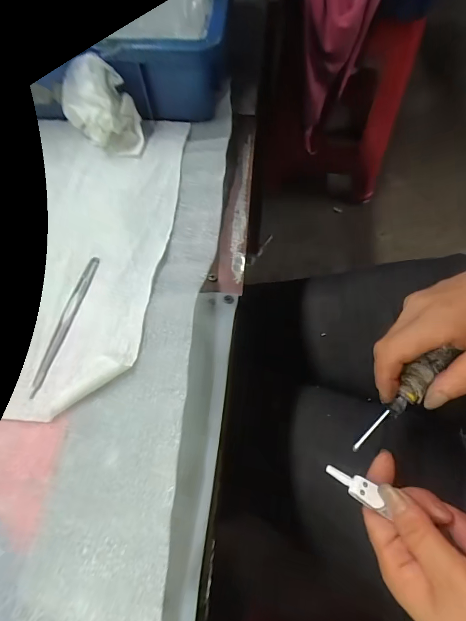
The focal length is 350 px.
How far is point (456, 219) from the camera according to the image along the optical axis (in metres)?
1.57

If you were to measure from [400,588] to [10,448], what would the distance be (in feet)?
0.83

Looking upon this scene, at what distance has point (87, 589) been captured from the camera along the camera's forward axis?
17.5cm

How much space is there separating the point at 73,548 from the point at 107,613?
1.39 inches

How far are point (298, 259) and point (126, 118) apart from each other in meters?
0.98

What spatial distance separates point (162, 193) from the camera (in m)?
0.30

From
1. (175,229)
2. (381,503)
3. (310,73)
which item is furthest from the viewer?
(310,73)

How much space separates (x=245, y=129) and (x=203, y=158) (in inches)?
2.61

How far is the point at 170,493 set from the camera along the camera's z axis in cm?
17.9

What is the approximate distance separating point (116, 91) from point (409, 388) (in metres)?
0.34

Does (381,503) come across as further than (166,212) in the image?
No

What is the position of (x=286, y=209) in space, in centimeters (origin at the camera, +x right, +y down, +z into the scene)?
(17.3, -32.4, 111.2)

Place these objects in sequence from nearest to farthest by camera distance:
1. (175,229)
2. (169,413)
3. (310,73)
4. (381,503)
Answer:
(169,413) → (381,503) → (175,229) → (310,73)

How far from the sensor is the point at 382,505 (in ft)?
0.78

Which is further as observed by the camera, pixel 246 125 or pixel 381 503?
pixel 246 125

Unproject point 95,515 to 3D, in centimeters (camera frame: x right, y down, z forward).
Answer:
(-7.5, 11.2, 18.9)

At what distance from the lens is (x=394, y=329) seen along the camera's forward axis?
0.830ft

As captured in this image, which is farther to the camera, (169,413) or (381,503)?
(381,503)

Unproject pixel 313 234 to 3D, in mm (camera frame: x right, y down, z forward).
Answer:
(271, -256, 1170)

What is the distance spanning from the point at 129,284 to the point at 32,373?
89mm

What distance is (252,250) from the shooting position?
117.6 centimetres

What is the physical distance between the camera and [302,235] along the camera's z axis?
46.15 inches

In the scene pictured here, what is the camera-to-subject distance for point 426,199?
144.5 cm
